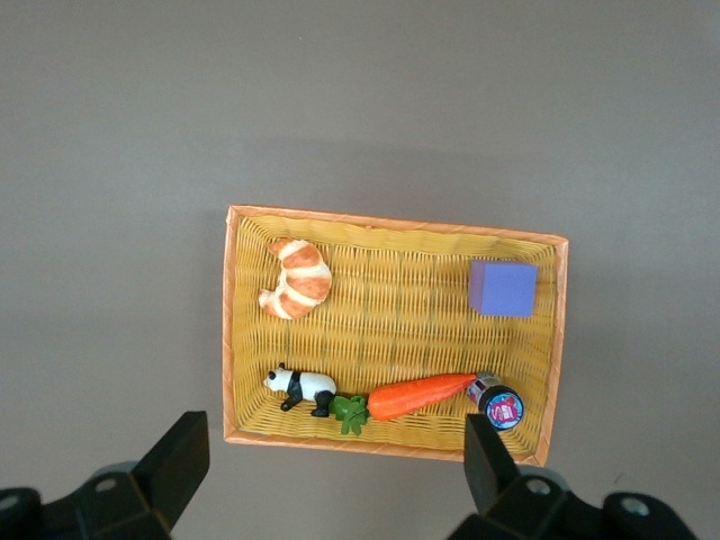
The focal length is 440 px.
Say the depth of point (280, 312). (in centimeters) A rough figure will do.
53 cm
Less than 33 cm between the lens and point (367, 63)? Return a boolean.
False
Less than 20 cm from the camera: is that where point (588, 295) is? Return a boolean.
False
